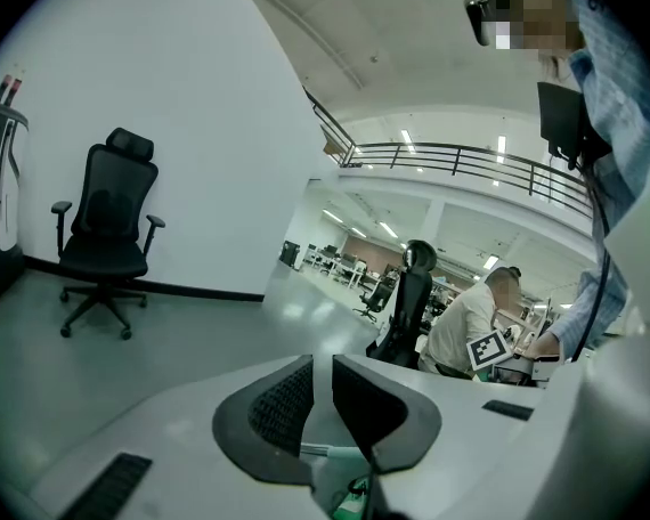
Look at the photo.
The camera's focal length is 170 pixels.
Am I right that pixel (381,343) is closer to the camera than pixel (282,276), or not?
yes
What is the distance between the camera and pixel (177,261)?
about 114.4 centimetres
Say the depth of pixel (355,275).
about 550.1 centimetres
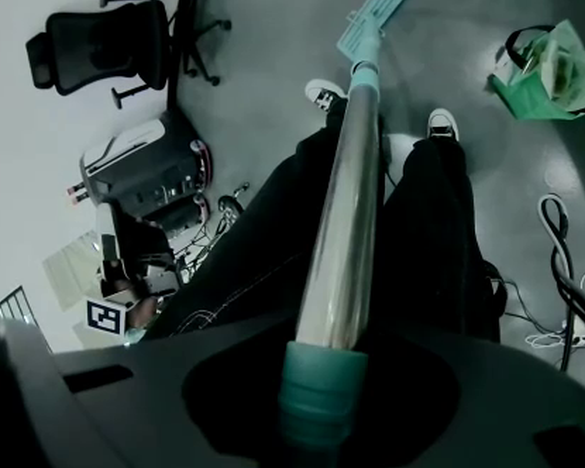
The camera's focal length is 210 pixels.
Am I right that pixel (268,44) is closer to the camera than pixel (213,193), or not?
yes
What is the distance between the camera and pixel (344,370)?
about 7.3 centimetres
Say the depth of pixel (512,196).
about 47.5 centimetres
